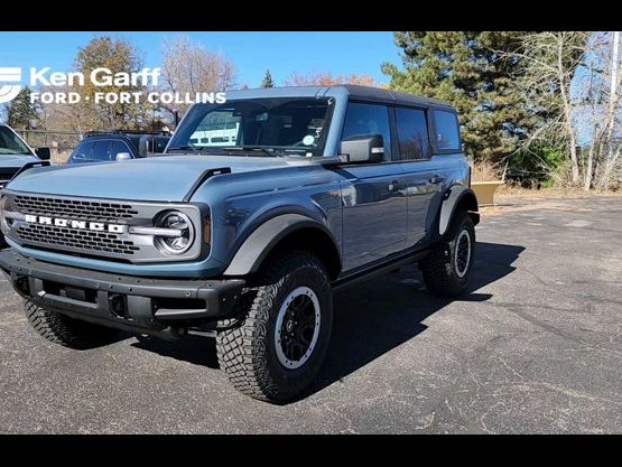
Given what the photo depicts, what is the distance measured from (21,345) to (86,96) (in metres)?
29.5

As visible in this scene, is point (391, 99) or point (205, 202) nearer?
point (205, 202)

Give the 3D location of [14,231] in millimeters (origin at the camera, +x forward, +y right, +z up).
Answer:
(3368, -1926, 14)

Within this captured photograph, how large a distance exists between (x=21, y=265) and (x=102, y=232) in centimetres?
70

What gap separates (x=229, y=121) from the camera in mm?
4254

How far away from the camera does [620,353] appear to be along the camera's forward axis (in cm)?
412

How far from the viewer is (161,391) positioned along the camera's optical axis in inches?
131

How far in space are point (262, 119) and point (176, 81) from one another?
104 ft

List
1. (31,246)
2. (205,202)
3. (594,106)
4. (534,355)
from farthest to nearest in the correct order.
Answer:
1. (594,106)
2. (534,355)
3. (31,246)
4. (205,202)

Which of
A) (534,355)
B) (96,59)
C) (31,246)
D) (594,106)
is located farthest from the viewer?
(96,59)

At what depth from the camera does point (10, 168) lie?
6.97 m

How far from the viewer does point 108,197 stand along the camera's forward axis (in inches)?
113

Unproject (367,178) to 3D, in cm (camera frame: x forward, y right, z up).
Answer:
(405, 43, 43)

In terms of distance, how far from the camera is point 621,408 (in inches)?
126

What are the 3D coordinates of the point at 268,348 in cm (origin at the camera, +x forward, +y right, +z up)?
(300, -25, -66)

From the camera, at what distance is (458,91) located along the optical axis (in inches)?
841

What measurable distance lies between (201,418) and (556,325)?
11.1 ft

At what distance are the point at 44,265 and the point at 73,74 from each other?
29969 millimetres

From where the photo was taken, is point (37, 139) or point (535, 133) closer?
point (535, 133)

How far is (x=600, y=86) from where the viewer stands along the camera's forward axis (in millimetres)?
20213

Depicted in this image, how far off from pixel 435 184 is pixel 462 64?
1753 centimetres

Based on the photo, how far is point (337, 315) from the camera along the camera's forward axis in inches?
196

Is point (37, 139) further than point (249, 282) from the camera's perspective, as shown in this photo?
Yes
